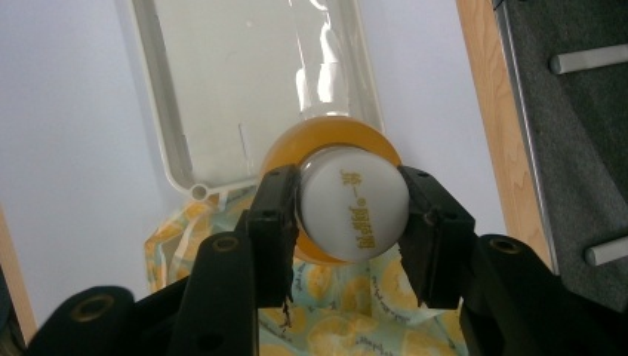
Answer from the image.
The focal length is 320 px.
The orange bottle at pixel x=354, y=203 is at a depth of 9 centimeters.
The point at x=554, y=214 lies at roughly 116 centimeters from the camera.
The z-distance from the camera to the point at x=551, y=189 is 116 centimeters.
